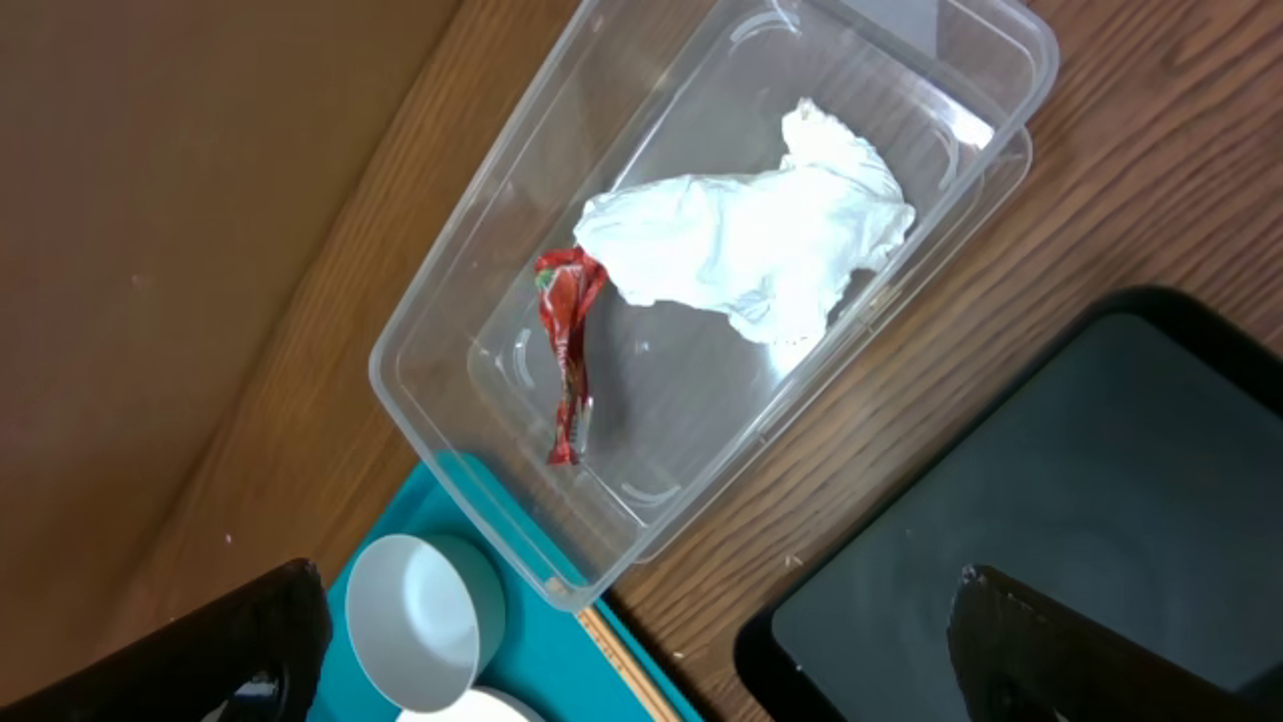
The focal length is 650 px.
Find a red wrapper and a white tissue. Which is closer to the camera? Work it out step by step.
Red wrapper: pixel (568, 271), depth: about 39.8 cm
White tissue: pixel (742, 247), depth: about 33.7 cm
Compare the depths: 33.7 < 39.8
Closer to the camera: white tissue
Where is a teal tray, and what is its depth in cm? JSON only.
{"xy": [550, 668], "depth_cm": 44.5}
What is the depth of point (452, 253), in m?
0.343
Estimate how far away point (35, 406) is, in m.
0.459
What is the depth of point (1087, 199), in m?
0.301
